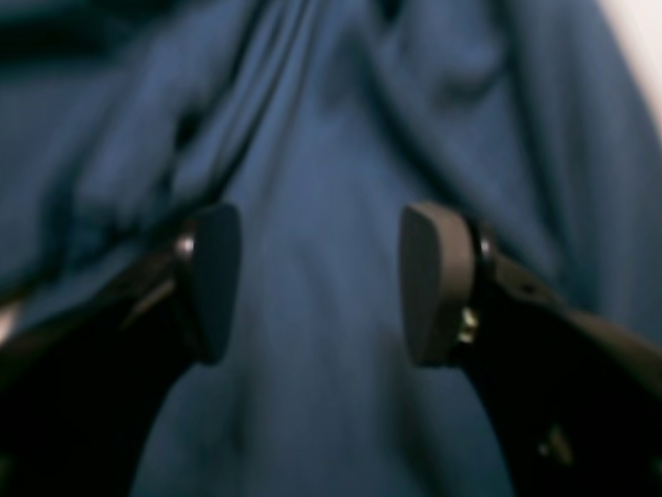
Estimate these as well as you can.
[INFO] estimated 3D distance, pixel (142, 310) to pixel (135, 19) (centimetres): 18.1
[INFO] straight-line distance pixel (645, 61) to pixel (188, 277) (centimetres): 25.8
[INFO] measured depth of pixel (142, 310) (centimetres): 7.4
